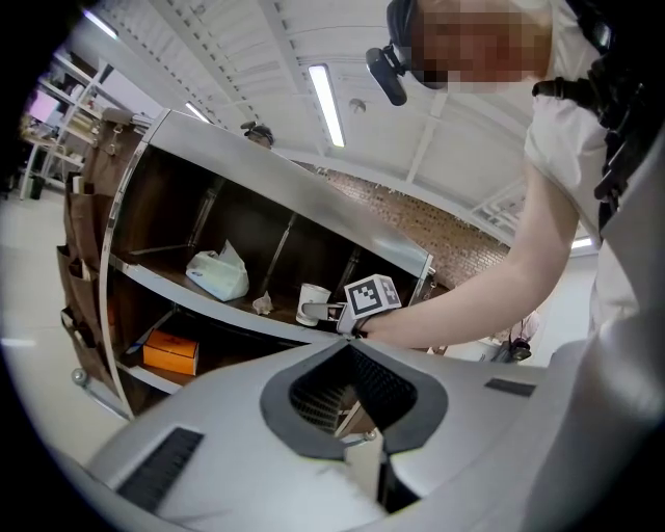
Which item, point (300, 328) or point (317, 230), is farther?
point (317, 230)

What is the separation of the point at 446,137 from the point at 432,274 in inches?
73.05

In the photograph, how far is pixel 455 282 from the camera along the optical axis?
196.5cm

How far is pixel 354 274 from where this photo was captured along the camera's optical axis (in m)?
0.743

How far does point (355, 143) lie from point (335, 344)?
2661 millimetres

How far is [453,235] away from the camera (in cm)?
200.5

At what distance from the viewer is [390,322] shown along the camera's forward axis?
0.813ft

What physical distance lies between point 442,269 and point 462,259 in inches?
15.09

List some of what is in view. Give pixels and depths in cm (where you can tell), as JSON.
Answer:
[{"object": "white plastic bag", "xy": [218, 273], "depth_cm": 30.6}, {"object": "small crumpled scrap", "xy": [262, 304], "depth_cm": 33.3}, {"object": "orange box", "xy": [171, 351]}]

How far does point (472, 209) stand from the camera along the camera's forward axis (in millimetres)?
1873

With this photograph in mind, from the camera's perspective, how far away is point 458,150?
1.275m

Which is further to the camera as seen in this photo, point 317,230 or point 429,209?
point 429,209

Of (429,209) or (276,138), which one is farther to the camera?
(276,138)

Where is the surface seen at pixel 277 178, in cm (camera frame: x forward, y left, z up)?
(23.6, 9.9, 14.4)

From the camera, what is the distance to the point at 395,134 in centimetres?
154.8

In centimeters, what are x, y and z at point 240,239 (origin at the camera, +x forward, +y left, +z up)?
(57.1, 38.8, 9.8)

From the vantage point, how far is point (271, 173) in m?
0.230

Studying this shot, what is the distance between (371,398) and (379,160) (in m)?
2.747
